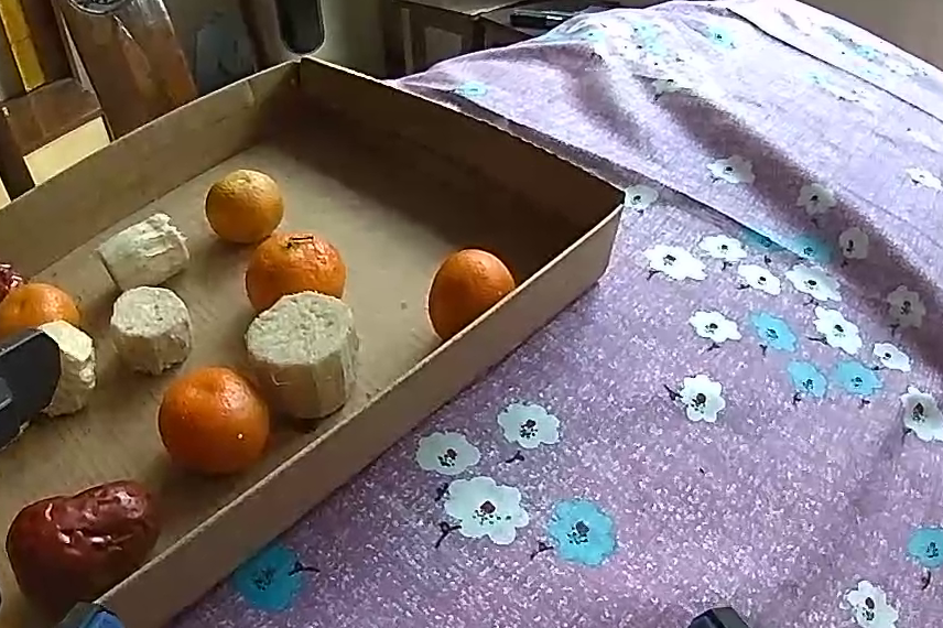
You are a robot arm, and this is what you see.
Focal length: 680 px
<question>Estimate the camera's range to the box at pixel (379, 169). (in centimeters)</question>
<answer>31.1cm</answer>
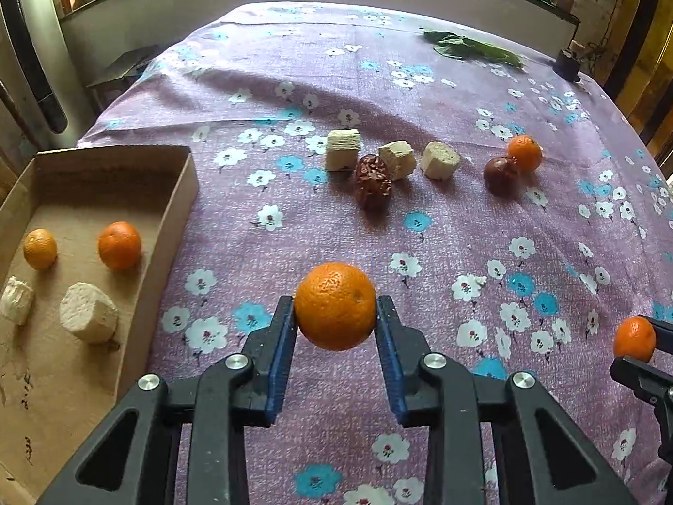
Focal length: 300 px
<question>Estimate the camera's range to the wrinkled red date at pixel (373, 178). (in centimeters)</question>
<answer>19.8cm</answer>
